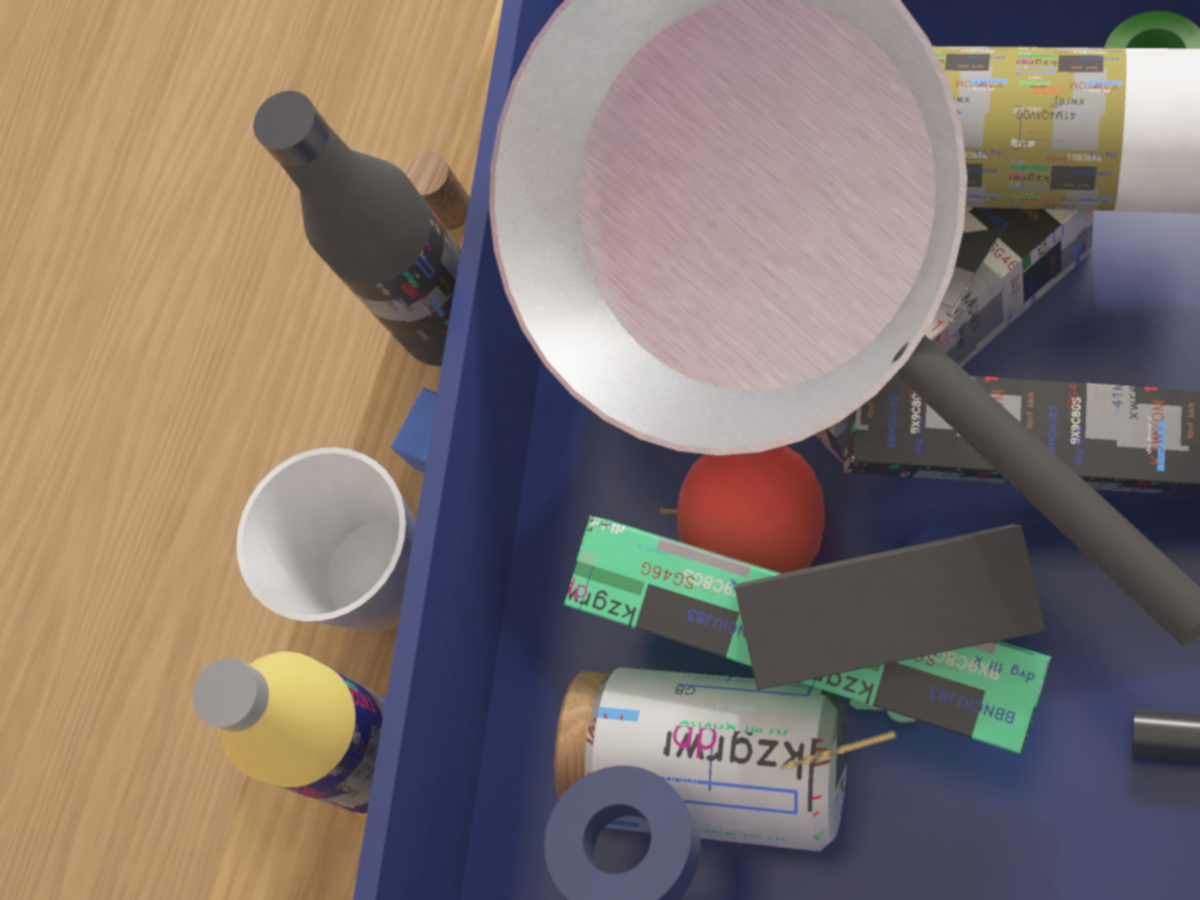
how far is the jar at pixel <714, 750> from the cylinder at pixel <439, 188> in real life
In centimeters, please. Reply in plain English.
The actual distance between the cylinder at pixel <439, 188> and the jar at pixel <714, 750> is close to 36.5 cm.
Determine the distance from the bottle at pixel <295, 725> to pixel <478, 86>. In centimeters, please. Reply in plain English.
The distance of the bottle at pixel <295, 725> from pixel <478, 86> is about 44.1 cm.
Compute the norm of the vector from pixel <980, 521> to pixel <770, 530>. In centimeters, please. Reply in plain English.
The vector from pixel <980, 521> to pixel <770, 530> has a length of 12.2 cm.
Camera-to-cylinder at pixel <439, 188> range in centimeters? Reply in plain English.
Measured from the camera, the cylinder at pixel <439, 188> is 97.1 cm away.
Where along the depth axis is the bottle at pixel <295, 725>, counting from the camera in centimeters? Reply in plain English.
The bottle at pixel <295, 725> lies at roughly 77.1 cm from the camera.
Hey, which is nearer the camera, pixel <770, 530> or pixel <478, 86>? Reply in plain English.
Of the two, pixel <770, 530> and pixel <478, 86>, the one nearest the camera is pixel <770, 530>.
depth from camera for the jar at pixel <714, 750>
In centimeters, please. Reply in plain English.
Measured from the camera, the jar at pixel <714, 750> is 79.5 cm away.
